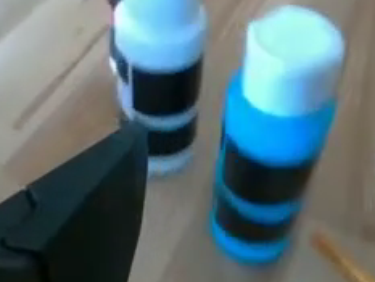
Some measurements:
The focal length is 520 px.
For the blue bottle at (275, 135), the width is 0.031 meters.
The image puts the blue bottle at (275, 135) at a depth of 0.151 meters.
